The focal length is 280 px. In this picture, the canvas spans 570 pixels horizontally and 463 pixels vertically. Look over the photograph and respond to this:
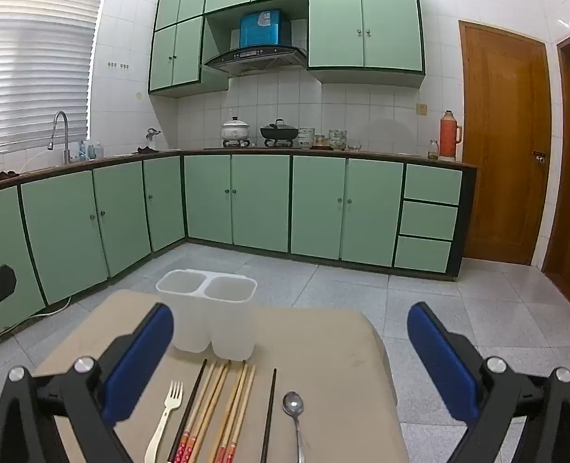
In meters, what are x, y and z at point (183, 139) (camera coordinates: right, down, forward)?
(-1.069, -0.964, 2.721)

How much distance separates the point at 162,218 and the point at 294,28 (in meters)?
1.976

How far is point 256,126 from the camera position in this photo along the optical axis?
241.6 centimetres

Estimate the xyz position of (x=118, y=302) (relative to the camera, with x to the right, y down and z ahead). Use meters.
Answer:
(-0.377, 0.160, 0.546)

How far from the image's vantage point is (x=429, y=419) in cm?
72.6

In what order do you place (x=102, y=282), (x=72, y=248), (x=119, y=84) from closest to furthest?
(x=72, y=248), (x=102, y=282), (x=119, y=84)

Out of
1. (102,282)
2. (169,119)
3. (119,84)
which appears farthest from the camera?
(169,119)

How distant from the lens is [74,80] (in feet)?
4.835

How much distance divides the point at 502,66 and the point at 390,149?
1.305 metres

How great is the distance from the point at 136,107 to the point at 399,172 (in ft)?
7.439

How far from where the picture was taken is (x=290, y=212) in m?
1.950

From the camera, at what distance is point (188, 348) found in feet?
1.395

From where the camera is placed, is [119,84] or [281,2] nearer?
[281,2]

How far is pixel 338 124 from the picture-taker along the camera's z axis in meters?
2.164

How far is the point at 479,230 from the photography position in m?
1.973

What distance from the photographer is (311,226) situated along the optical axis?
1922 millimetres

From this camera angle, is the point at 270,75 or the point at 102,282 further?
the point at 270,75

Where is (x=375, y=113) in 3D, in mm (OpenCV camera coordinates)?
(715, -938, 2037)

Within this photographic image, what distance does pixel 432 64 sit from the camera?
1.734 metres

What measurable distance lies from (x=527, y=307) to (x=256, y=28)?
2.860m

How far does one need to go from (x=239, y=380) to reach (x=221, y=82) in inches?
99.28

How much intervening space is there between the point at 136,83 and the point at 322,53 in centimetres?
167.8
